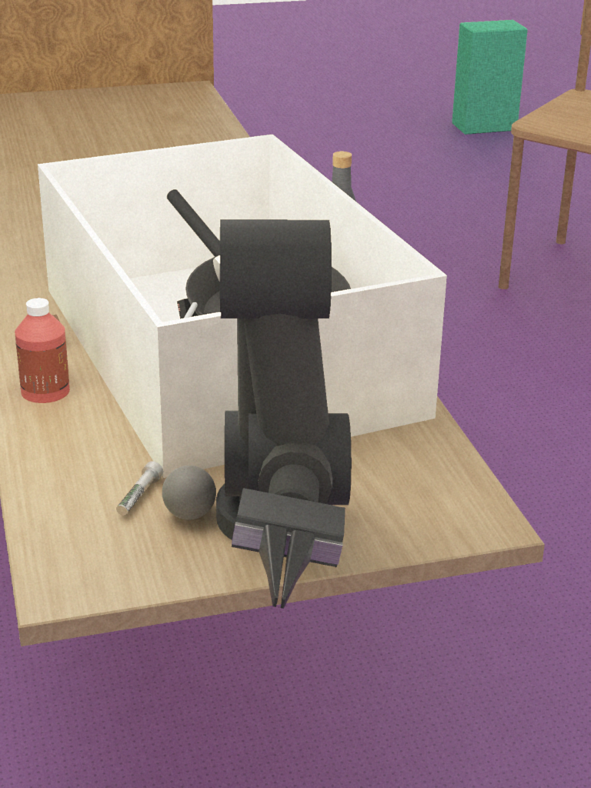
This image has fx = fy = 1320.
Query: What depth does the camera see the bolt seen at (140, 486) at, in feet? Round it.
Result: 5
Query: Which object has the greater depth, the bottle seen at (41, 355) or the ball seen at (188, 492)?
Result: bottle
Query: Could you estimate how far the surface at (143, 348) is from the camera, in feet? Round it.
Result: 6
Query: The surface at (323, 449) nearer to the lens than the surface at (332, 363)?
Result: Yes
Query: What distance is the surface at (156, 294) from the camera at, in feet? Round it.
Result: 7
Query: How far from the camera would you say the surface at (113, 41) is, in feet? Round it.
Result: 10
Query: Estimate depth: the surface at (218, 442). (Unit: feet) Round it.
Result: 6
